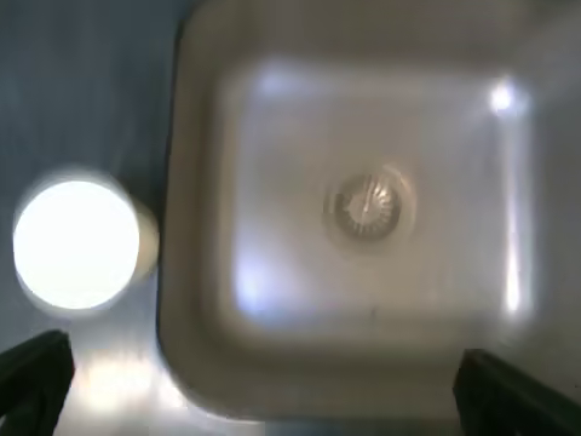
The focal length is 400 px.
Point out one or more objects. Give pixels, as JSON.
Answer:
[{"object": "drain", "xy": [369, 207]}]

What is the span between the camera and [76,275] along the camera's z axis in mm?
214

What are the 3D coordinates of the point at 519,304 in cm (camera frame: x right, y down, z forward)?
(18.9, 7.2, 34.0)

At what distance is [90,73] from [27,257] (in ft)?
0.62

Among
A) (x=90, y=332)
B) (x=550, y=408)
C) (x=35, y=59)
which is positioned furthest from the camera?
(x=35, y=59)

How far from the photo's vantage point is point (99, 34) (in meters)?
0.33

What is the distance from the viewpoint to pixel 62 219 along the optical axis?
0.701ft

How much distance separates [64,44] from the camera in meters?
0.33

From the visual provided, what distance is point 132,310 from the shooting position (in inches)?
12.08

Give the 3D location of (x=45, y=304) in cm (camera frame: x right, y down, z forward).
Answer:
(-19.7, 7.0, 30.4)

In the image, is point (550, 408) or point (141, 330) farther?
point (141, 330)

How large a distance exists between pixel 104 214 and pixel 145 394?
0.16 meters

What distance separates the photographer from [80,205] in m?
0.21

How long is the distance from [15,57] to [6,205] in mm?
129

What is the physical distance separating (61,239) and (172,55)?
0.640ft

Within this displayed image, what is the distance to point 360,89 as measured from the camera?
1.157 ft

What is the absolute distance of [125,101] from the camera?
1.066 ft

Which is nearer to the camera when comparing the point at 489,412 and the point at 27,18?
the point at 489,412
